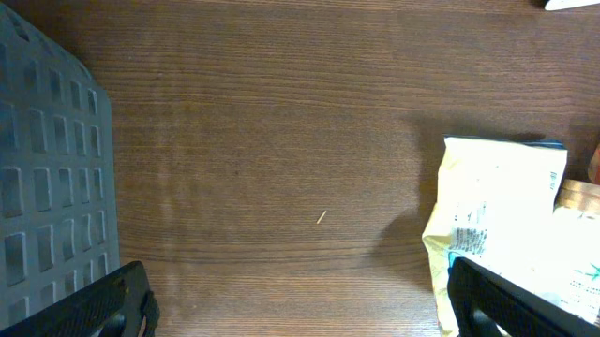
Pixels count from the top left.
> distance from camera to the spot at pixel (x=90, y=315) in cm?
Approximately 7.0cm
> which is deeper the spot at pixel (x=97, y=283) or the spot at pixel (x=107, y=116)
The spot at pixel (x=107, y=116)
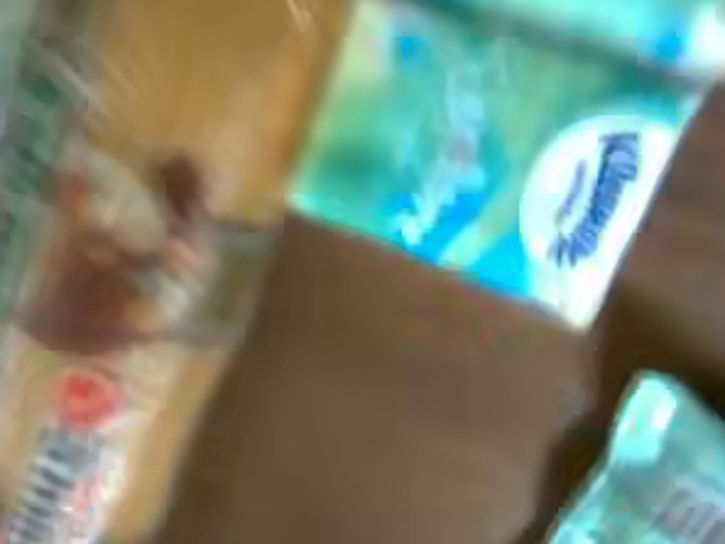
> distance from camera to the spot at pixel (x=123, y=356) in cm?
Approximately 20.5cm
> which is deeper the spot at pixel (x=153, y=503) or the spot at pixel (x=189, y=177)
The spot at pixel (x=153, y=503)
